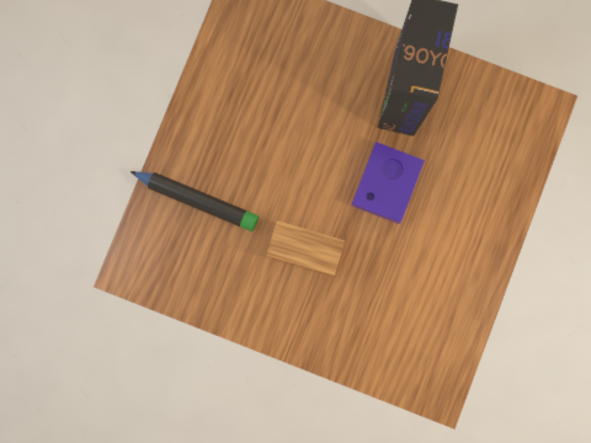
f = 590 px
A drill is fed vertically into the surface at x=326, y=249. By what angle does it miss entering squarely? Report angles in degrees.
about 0 deg

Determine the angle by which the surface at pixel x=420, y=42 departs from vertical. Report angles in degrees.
about 90 deg

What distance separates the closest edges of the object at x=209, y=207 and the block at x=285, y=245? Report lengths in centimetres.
about 2.1 centimeters

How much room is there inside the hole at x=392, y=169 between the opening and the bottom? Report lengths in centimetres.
about 0.5 centimeters

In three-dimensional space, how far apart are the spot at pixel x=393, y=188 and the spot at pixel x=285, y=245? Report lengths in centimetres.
about 12.7 centimeters

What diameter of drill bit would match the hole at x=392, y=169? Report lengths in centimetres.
about 2.2 centimeters

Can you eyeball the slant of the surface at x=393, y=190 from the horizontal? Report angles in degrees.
about 0 deg

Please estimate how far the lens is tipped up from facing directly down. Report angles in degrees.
about 7 deg

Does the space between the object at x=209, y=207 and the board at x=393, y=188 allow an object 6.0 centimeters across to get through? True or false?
true

